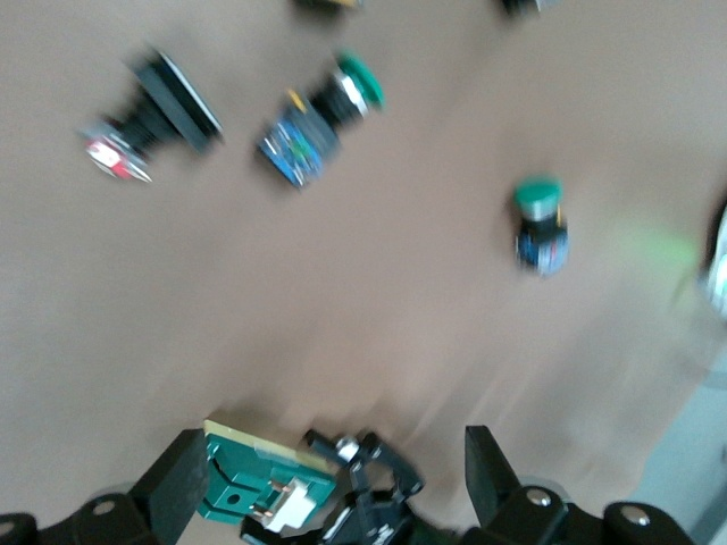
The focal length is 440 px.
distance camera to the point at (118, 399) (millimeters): 288
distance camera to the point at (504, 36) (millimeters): 312
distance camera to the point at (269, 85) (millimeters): 259
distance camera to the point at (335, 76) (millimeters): 253
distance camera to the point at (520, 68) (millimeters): 328
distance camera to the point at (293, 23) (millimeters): 252
